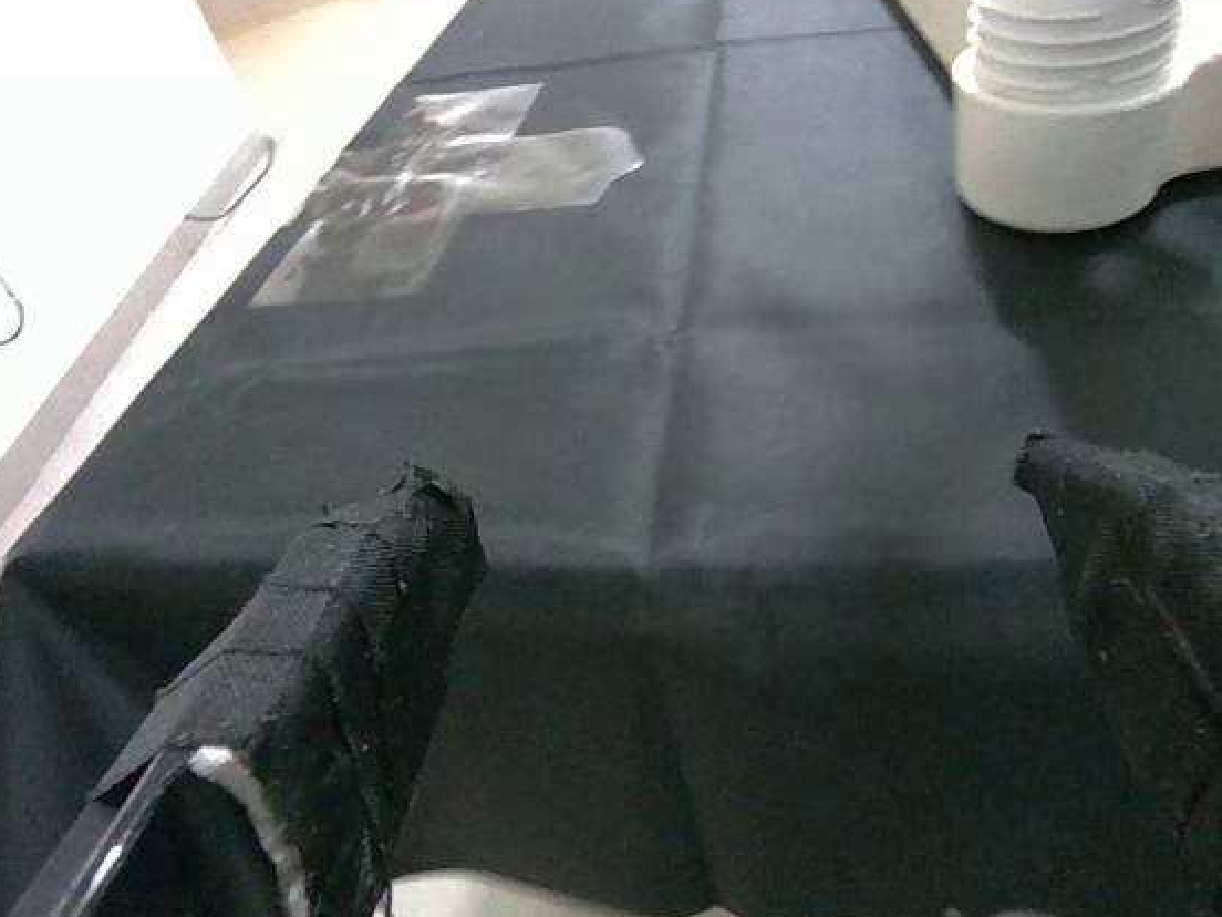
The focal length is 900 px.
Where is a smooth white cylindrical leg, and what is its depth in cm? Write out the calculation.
Pixel: (1065, 85)
Opposite edges: (970, 46), (1174, 46)
Apparent size = 1174 - 970 = 204 px
Real size ~ 5.0 cm
Distance from the camera = focal length * real size / apparent size = 900 * 5.0 / 204 = 22.1 cm
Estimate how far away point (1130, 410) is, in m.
0.202
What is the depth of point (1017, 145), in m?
0.245
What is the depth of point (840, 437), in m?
0.212
